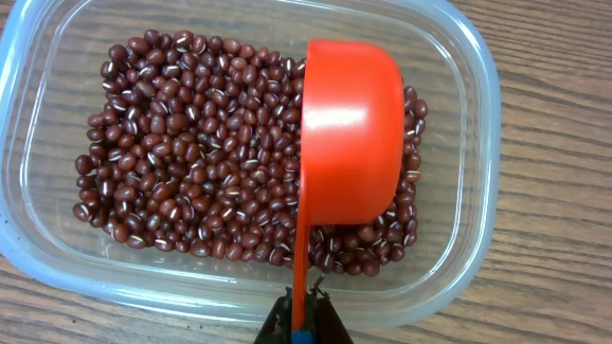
1. Want the bowl located at x=42, y=98 closer to the image centre? Push it from which side, right or left?
1: left 2: right
1: left
2. Pushing it toward the image centre, which direction does the bowl located at x=42, y=98 go: left or right?
1: right 2: left
1: right
